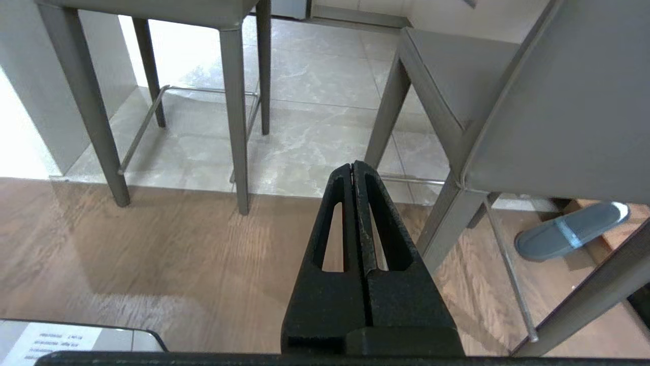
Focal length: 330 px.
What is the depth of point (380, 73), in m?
1.884
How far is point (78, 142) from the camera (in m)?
1.059
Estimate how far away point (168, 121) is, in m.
1.282
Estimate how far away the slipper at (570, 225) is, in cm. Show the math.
Physical size ≈ 10.4 cm
Edges: (566, 214), (579, 247)
Size in the image = sqrt((579 - 566)^2 + (247 - 214)^2) = 35 px
Depth = focal length * physical size / size in the image = 330 * 10.4 / 35 = 98.1 cm
